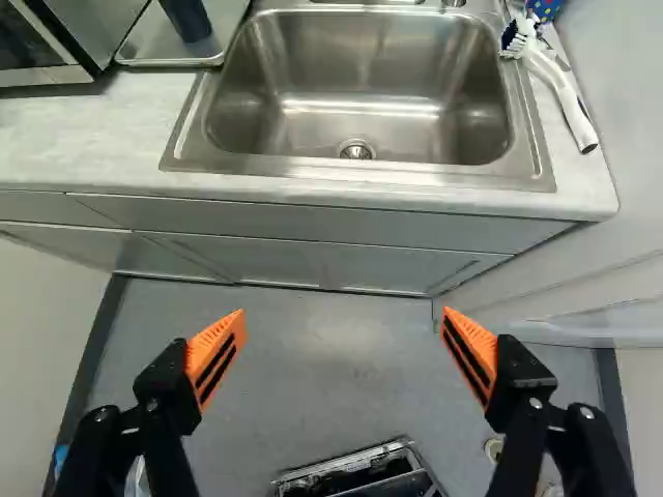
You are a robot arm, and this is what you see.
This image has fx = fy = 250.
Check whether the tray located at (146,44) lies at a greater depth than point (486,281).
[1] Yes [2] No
[2] No
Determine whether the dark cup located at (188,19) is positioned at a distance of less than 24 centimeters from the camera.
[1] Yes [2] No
[2] No
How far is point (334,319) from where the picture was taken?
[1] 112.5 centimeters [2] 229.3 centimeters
[1] 112.5 centimeters
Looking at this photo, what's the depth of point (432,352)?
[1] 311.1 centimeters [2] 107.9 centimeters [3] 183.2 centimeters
[2] 107.9 centimeters
